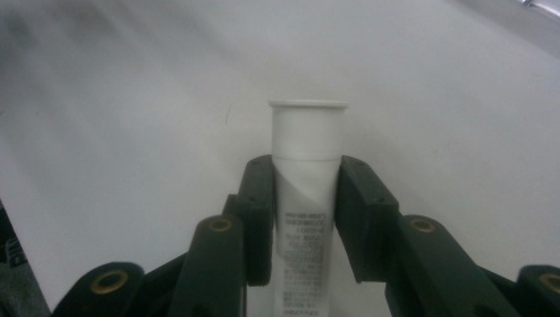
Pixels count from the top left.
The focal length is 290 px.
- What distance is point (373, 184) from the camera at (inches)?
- Approximately 3.1 inches.
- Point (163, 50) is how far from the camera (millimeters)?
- Depth: 180 millimeters.
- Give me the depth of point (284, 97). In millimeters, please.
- Point (284, 97) sits about 163 millimeters away.
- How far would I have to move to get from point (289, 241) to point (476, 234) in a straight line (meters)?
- It comes to 0.100 meters.
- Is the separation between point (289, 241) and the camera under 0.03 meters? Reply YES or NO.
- NO
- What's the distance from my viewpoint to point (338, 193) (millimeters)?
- Roughly 88 millimeters from the viewpoint.
